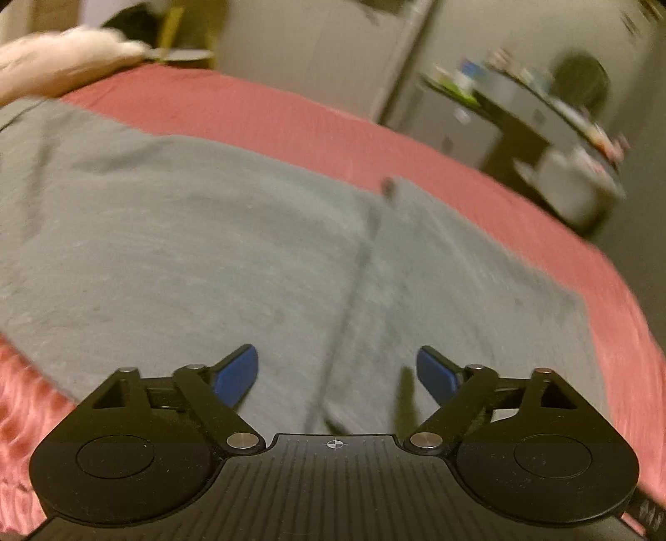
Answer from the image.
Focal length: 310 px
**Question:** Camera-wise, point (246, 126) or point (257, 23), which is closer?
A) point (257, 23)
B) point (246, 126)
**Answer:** B)

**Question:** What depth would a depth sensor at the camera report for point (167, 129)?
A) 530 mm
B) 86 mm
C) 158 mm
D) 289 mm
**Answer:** D)

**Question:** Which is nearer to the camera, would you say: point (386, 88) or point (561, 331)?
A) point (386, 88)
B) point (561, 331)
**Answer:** B)

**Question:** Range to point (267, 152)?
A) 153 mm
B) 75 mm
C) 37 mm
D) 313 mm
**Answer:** D)

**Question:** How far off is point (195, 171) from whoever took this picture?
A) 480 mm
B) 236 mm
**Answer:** B)

